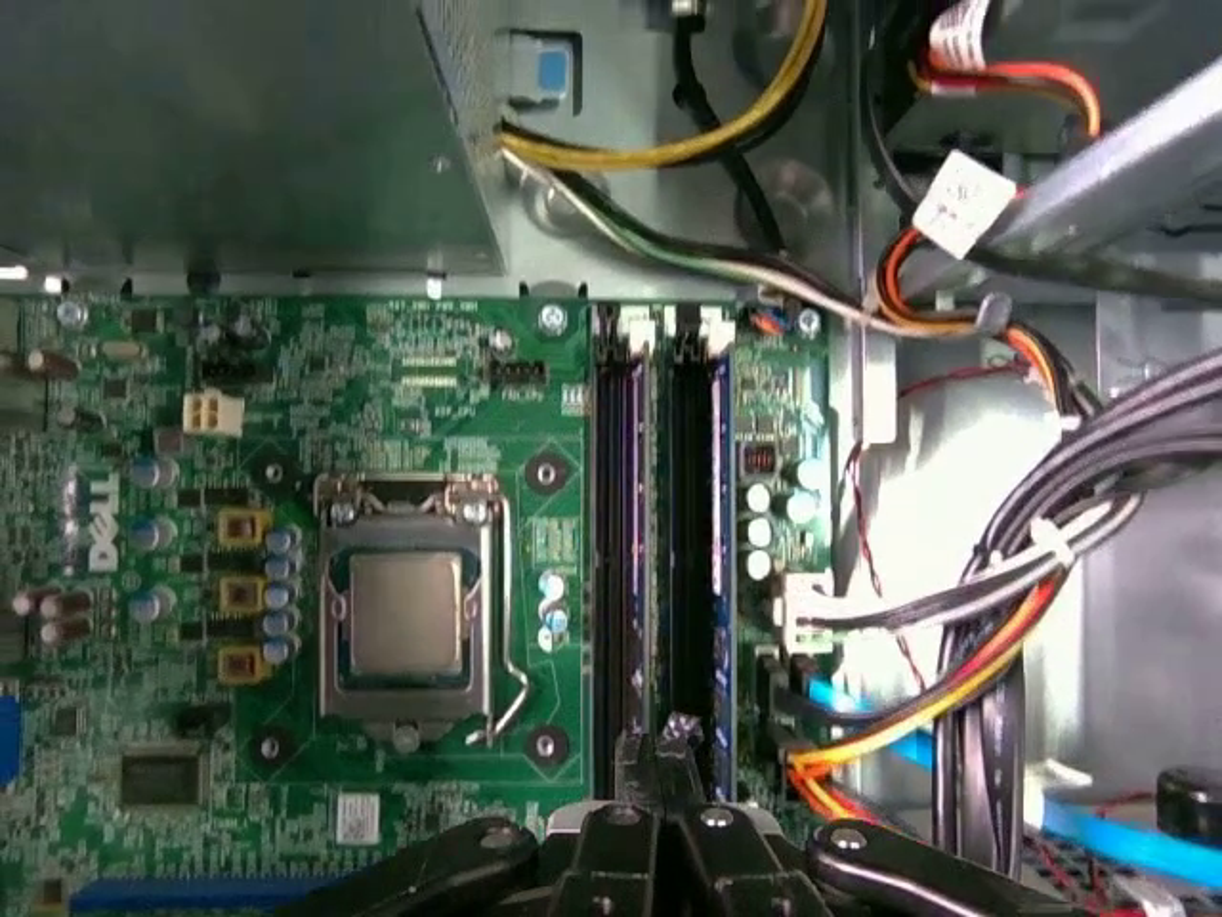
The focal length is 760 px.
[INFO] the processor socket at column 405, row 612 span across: 3 centimeters
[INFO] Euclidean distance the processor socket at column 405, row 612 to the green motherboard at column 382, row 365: 7 centimeters
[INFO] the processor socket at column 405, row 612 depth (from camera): 20 centimeters
